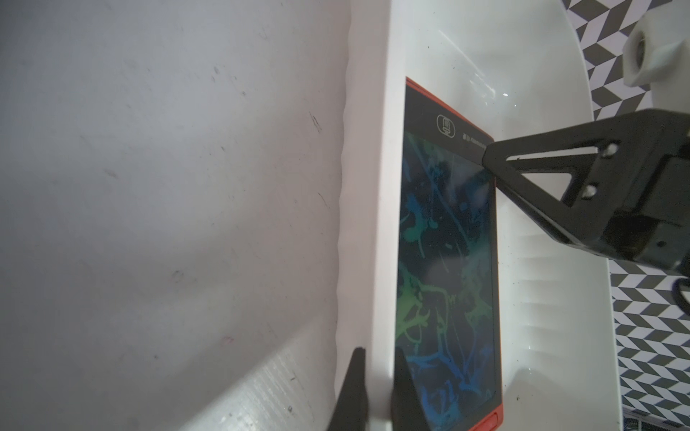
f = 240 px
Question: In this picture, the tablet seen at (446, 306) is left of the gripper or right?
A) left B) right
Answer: B

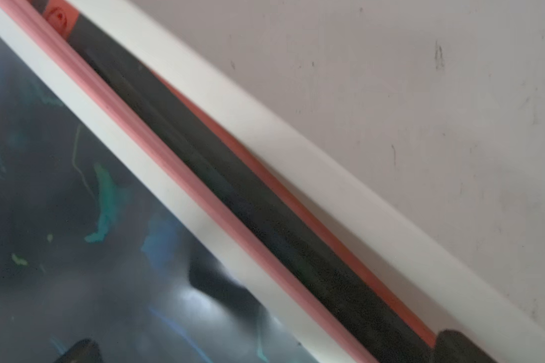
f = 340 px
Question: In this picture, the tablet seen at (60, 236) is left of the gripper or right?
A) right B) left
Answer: B

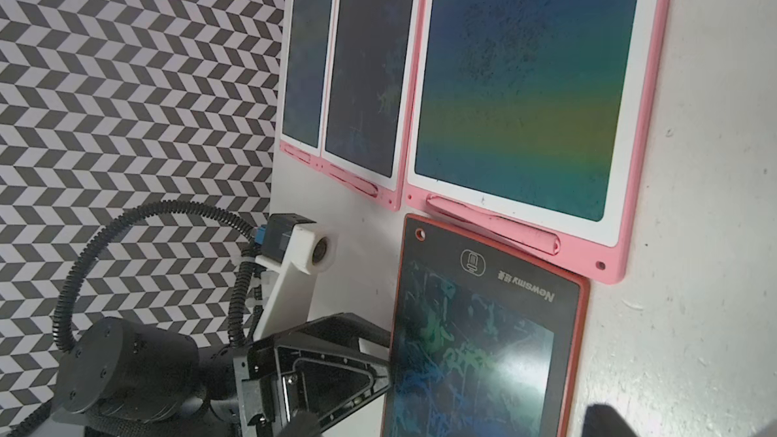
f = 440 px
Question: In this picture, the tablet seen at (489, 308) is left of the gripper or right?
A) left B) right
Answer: B

